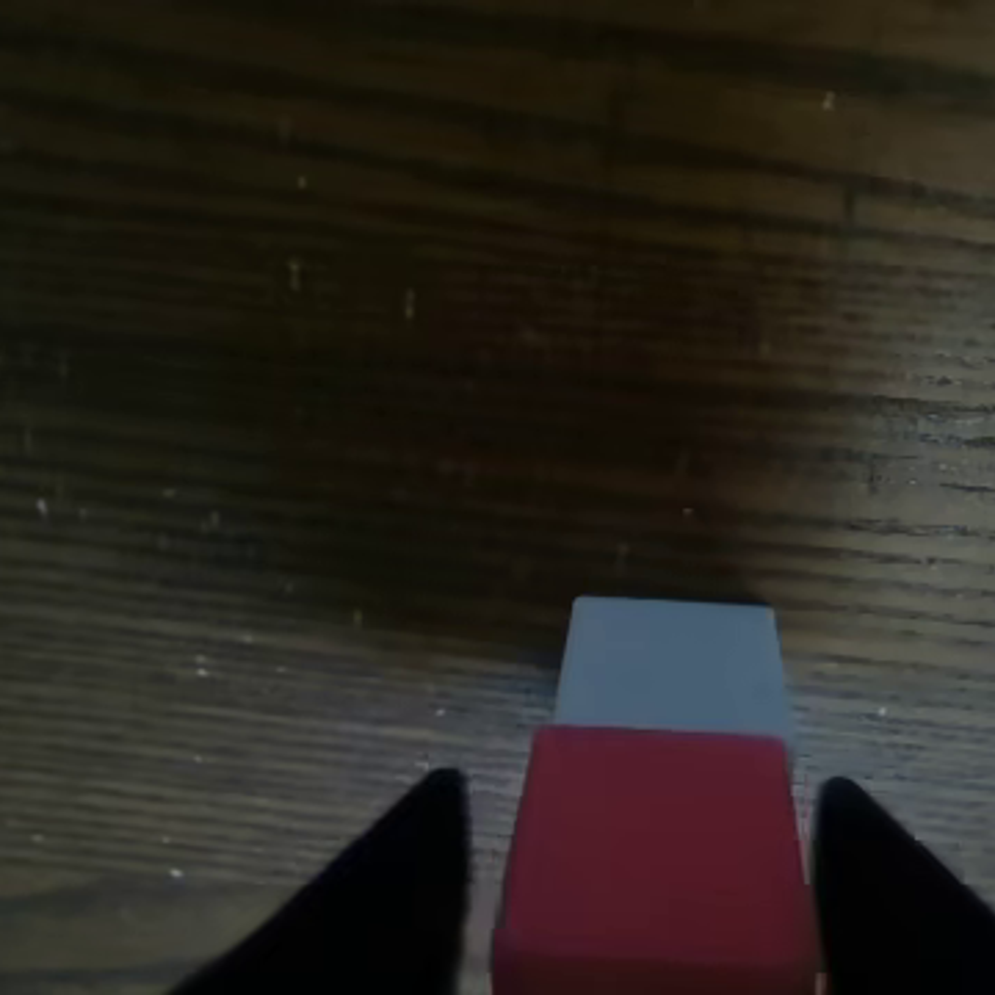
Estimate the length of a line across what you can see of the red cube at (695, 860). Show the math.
Real size: about 2.5 cm
Opposite edges: (509, 860), (800, 860)
Size in pixels = 800 - 509 = 291 px
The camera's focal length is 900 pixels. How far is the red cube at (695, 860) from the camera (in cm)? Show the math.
Distance from the camera = focal length * real size / size in pixels = 900 * 2.5 / 291 = 7.7 cm
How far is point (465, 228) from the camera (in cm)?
9.7
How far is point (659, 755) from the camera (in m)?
0.09
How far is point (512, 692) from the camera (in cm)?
12.4
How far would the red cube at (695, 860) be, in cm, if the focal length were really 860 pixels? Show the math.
Distance from the camera = focal length * real size / size in pixels = 860 * 2.5 / 291 = 7.4 cm
